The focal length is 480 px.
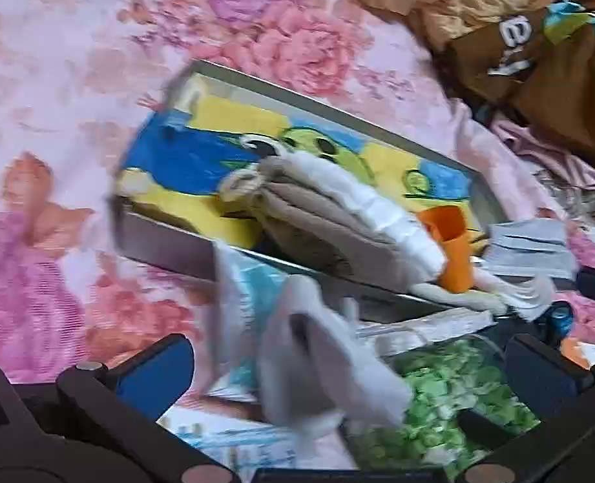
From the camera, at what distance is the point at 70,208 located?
255 mm

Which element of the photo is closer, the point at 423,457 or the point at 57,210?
the point at 423,457

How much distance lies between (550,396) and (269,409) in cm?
14.7

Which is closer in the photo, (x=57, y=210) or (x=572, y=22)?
(x=57, y=210)

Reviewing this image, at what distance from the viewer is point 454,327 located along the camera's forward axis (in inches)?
9.97

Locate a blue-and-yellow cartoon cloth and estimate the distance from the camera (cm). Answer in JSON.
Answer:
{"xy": [188, 159], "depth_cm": 37.5}

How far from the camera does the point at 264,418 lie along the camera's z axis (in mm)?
232

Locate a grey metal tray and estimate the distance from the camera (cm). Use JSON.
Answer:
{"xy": [163, 243], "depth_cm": 27.6}

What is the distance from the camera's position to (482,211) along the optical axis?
514 millimetres

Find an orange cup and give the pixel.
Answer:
(449, 246)

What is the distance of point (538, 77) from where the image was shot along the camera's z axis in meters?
0.604

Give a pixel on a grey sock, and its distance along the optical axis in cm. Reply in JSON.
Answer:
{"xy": [324, 359], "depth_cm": 19.5}

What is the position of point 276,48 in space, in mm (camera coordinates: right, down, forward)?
(-28, -231, 550)

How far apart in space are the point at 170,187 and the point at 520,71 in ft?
1.934

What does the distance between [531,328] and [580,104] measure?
16.38 inches

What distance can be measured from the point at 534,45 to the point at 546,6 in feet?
0.275

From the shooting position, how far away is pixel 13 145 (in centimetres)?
23.4

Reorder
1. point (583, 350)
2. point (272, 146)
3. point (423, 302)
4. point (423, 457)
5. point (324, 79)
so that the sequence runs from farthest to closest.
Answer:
point (324, 79) > point (272, 146) > point (583, 350) > point (423, 302) > point (423, 457)

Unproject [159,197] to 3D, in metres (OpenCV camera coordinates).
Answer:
(-0.087, -0.027, 0.296)

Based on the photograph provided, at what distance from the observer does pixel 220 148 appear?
41.2 cm

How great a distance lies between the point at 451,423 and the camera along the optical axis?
242mm
